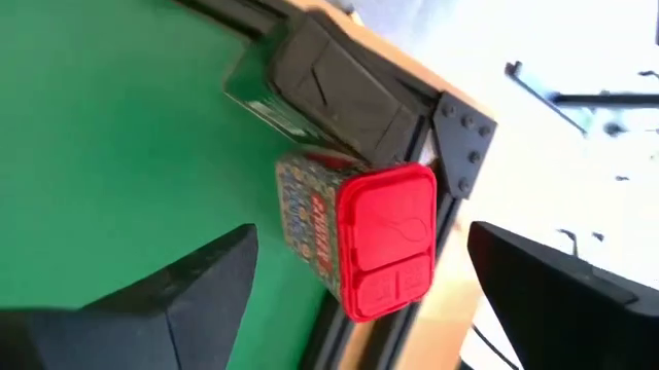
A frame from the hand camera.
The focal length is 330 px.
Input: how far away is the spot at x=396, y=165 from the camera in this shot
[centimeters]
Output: 13.4
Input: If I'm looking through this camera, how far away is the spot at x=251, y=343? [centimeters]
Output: 21.0
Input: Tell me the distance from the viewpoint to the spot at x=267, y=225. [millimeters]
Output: 197
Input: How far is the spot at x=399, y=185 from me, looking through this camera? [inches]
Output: 5.2
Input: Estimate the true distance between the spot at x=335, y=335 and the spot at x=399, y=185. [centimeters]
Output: 14.8
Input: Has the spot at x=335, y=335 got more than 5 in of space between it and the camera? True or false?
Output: True.
